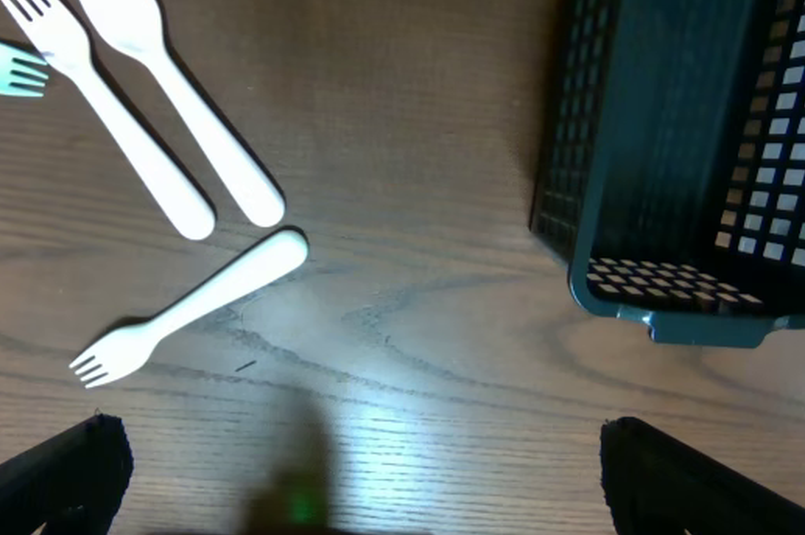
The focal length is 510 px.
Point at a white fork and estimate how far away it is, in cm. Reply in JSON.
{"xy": [120, 352], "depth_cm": 29.6}
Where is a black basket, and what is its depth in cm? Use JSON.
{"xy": [693, 204], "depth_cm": 29.5}
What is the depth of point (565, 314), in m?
0.312
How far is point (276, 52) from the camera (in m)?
0.267
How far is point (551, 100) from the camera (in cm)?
27.6
